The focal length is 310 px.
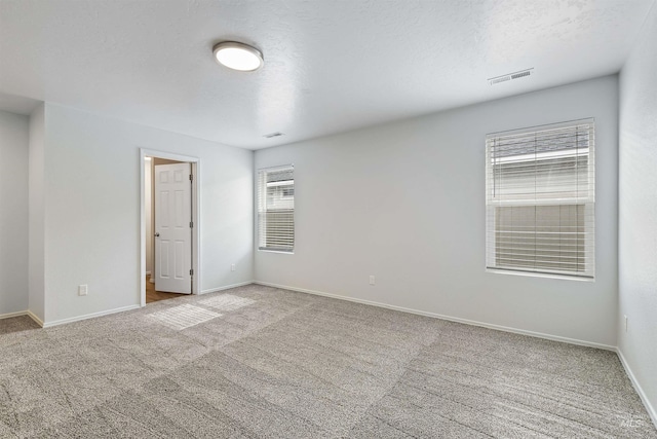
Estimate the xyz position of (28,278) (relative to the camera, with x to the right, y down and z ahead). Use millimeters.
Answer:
(-3894, 759, 3961)

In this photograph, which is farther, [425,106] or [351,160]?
[351,160]

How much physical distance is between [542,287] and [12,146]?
6.45 meters

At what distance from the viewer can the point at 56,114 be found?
11.6ft

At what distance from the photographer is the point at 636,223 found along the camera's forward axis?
223 cm

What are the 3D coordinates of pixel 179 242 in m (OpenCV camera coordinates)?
(-2.50, 0.38, 5.12)

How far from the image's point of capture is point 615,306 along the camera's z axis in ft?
9.25

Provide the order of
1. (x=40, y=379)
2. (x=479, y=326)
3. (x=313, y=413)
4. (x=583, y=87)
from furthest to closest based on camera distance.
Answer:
(x=479, y=326), (x=583, y=87), (x=40, y=379), (x=313, y=413)

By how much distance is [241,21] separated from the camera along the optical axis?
2053 mm

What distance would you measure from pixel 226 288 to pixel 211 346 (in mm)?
2482

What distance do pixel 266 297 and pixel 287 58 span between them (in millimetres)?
3452

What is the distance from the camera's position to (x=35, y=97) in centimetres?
331

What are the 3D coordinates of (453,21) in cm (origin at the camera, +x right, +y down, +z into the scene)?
(84, -133, 205)

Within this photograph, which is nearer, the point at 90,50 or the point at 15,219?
the point at 90,50

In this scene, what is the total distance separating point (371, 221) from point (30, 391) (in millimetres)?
3725

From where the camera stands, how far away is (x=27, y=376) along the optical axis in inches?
94.1

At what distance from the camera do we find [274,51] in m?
2.42

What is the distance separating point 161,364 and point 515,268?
11.9 feet

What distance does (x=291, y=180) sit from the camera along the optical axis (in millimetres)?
5398

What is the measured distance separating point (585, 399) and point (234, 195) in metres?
5.16

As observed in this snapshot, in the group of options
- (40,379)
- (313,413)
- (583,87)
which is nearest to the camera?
(313,413)

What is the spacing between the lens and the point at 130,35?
2.20 m

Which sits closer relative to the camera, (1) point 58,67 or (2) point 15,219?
(1) point 58,67
